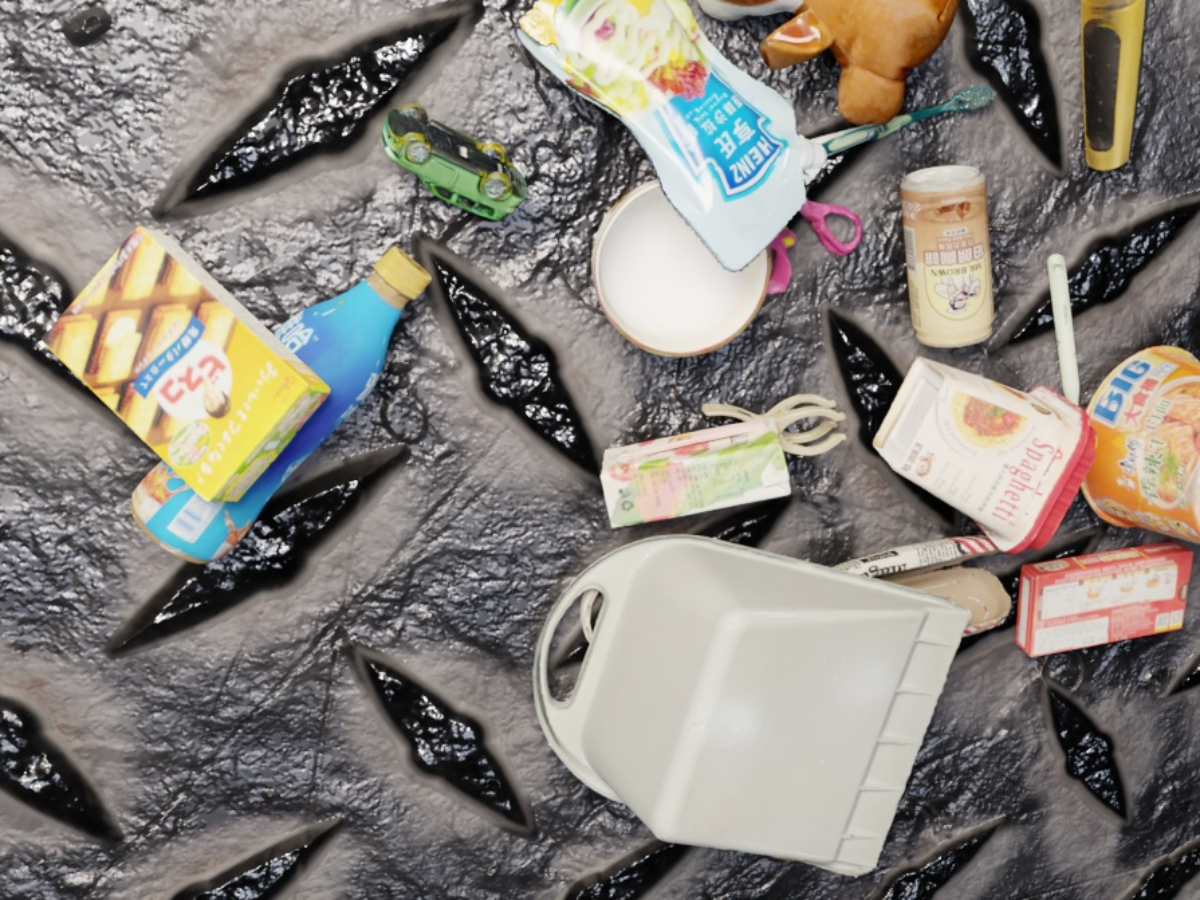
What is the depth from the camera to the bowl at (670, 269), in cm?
78.6
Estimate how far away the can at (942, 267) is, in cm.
85.3
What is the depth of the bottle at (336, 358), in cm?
73.4
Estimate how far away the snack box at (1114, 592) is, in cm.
102.8
